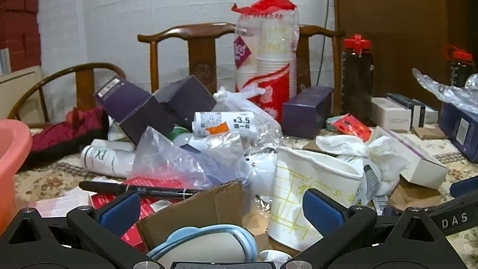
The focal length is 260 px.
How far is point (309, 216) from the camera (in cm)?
12.1
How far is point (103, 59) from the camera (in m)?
1.317
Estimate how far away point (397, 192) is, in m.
0.234
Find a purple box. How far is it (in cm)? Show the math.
Pixel: (128, 103)
Edge pixels: (119, 124), (152, 96)
Apparent size = √((152 − 119)² + (124 − 96)²) = 43 px
Actual size ≈ 5.2 cm
Depth = focal length × actual size ÷ apparent size = 260 × 5.2 ÷ 43 = 31.4 cm
